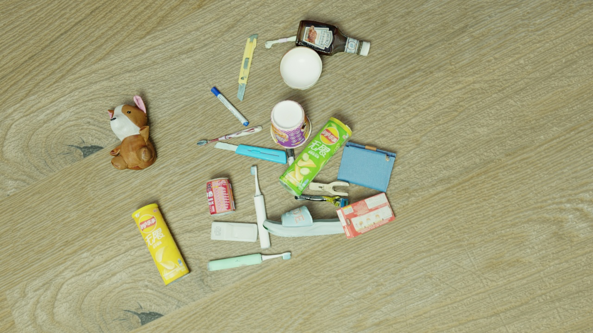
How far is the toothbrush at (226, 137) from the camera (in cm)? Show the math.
Edges: (197, 144), (262, 127)
Real size across the line of sight ≈ 18.4 cm
Size in pixels = √((262 - 197)² + (144 - 127)²) = 67 px
Focal length ≈ 430 px
Distance = focal length · real size / size in pixels = 430 · 18.4 / 67 = 118.1 cm
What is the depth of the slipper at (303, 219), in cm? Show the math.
Edges: (263, 226), (339, 220)
Real size across the line of sight ≈ 19.4 cm
Size in pixels = √((339 - 263)² + (226 - 220)²) = 76 px
Distance = focal length · real size / size in pixels = 430 · 19.4 / 76 = 109.8 cm
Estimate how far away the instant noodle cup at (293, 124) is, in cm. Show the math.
Edges: (290, 100), (290, 148)
Real size across the line of sight ≈ 12.5 cm
Size in pixels = 148 - 100 = 48 px
Distance = focal length · real size / size in pixels = 430 · 12.5 / 48 = 112.0 cm
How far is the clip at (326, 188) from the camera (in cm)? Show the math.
Edges: (309, 189), (347, 193)
Real size across the line of sight ≈ 10.1 cm
Size in pixels = √((347 - 309)² + (193 - 189)²) = 38 px
Distance = focal length · real size / size in pixels = 430 · 10.1 / 38 = 114.3 cm
